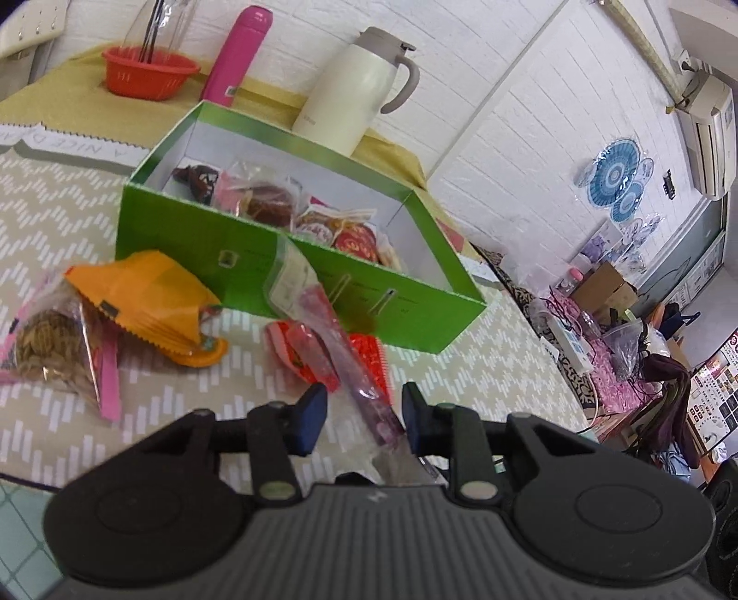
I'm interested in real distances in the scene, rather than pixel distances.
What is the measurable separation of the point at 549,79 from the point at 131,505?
1020 mm

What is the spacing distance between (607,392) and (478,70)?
942 mm

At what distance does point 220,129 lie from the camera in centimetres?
29.5

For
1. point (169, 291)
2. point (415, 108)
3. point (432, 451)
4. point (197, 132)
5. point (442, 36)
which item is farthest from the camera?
point (415, 108)

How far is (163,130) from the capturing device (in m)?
0.319

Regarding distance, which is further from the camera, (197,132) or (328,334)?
(197,132)

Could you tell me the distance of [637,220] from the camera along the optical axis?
1262 mm

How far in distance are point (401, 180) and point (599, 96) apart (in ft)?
2.335

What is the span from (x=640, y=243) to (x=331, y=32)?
1.751 metres

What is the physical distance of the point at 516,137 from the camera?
0.796 meters

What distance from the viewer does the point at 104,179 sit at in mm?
212

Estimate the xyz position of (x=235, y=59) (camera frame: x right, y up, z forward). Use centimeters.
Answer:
(-23.9, 40.6, 41.8)

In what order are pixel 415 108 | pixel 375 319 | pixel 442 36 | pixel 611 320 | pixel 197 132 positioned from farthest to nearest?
pixel 611 320 → pixel 415 108 → pixel 442 36 → pixel 197 132 → pixel 375 319

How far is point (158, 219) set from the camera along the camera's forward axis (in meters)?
0.152

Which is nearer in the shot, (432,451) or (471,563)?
(471,563)

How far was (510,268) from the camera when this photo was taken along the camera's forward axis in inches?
35.99

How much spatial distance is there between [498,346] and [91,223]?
0.433 meters

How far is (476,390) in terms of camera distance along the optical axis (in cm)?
30.3

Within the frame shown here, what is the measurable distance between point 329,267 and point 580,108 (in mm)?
1000

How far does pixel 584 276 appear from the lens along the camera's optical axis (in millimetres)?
1402

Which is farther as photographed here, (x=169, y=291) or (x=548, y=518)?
(x=169, y=291)

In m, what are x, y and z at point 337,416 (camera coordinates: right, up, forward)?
(-0.025, -0.066, 0.198)

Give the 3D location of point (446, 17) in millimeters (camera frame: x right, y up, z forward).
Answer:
(138, 605, 518)
